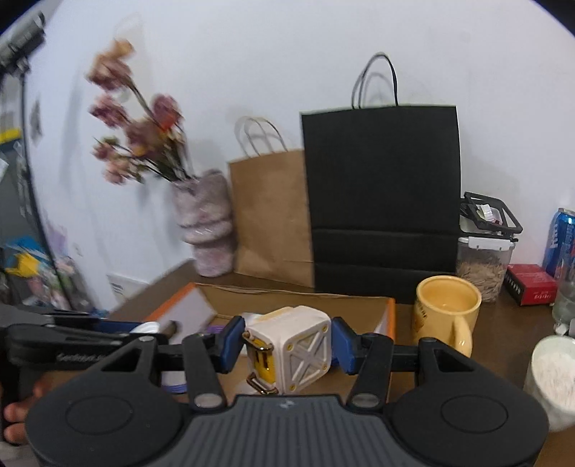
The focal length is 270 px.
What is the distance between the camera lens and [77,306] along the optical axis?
144.9cm

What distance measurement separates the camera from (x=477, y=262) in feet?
1.187

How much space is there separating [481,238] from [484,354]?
0.580ft

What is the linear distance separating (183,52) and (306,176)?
52.1cm

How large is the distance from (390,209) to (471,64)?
1.105ft

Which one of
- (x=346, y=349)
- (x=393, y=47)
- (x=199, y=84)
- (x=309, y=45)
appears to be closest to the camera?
(x=346, y=349)

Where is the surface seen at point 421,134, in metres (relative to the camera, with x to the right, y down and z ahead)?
(0.191, -0.179, 0.321)

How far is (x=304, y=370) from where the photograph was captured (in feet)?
0.407

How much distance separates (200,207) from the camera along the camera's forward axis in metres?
0.554

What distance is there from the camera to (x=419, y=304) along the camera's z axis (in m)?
0.320

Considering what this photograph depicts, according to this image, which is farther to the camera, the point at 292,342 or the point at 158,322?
the point at 158,322

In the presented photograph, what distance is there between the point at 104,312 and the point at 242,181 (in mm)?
1497

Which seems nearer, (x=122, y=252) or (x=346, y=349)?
(x=346, y=349)

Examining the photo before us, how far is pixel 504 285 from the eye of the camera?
1.320 feet

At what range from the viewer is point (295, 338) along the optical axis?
118mm

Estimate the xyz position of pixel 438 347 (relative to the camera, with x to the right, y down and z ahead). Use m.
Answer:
(0.052, 0.031, 0.079)

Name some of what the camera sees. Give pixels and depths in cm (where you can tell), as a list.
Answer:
- yellow mug (445, 305)
- white bowl (553, 374)
- box (389, 317): 30.3 cm

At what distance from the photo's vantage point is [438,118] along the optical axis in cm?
29.9
